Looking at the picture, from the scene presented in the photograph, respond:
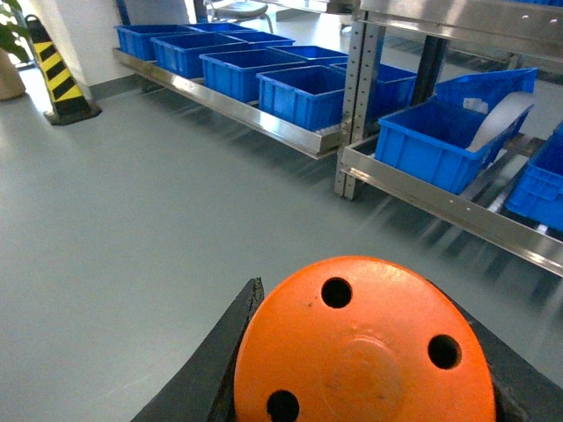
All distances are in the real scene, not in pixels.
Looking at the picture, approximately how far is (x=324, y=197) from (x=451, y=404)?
67.25 inches

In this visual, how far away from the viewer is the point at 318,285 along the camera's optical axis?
0.070m

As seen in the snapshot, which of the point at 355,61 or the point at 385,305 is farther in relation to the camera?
the point at 355,61

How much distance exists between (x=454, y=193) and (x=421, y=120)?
1.626ft

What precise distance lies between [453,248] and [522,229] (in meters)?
0.450

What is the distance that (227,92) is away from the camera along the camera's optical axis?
71.43 inches

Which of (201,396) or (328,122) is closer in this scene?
(201,396)

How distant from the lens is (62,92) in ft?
7.725

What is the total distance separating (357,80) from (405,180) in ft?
1.418

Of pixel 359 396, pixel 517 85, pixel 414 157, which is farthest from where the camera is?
pixel 517 85

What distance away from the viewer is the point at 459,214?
1.176 m

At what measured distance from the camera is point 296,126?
60.89 inches

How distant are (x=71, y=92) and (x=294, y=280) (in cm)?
288.0

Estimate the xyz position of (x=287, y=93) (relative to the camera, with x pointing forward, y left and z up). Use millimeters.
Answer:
(1520, 1, 543)

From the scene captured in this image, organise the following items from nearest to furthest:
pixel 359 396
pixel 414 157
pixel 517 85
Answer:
pixel 359 396, pixel 414 157, pixel 517 85

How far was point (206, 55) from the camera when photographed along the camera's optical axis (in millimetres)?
1839

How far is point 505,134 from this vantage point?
131.7cm

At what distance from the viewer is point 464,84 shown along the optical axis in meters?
1.507

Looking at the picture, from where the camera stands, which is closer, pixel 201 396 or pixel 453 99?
pixel 201 396

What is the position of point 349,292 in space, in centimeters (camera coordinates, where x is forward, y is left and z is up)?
(6.9, -1.2, -1.5)

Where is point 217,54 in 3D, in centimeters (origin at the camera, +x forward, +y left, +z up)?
(191.6, 38.2, 89.9)

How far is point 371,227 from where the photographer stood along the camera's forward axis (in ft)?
5.230
